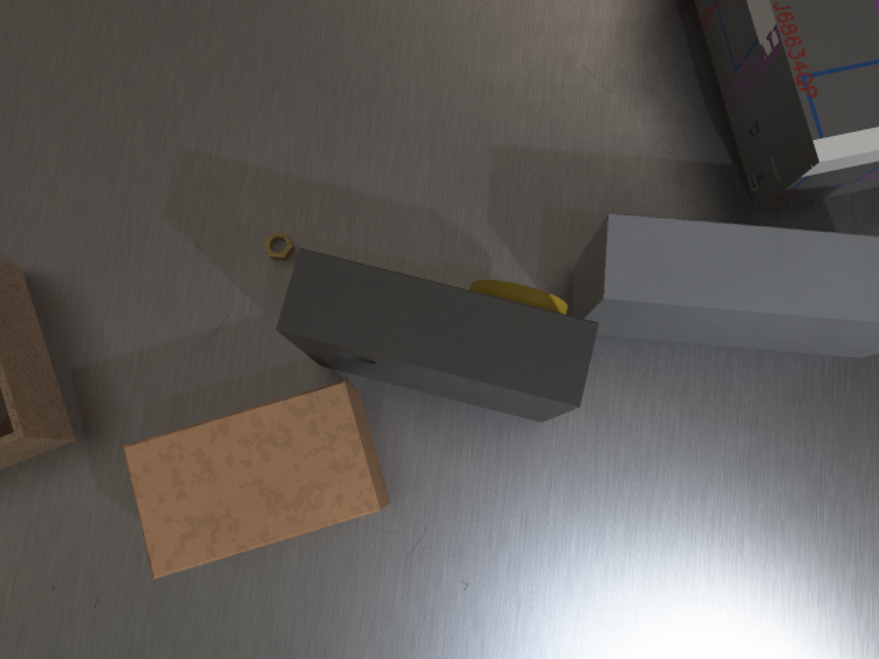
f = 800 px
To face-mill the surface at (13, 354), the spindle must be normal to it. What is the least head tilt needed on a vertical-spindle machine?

Roughly 90°.

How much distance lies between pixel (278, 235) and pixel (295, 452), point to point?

Roughly 9.6 cm.

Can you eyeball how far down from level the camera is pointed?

Roughly 80°.

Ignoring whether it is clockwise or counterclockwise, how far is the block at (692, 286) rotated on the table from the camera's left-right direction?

Roughly 5°.

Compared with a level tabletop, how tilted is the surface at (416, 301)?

Roughly 0°.

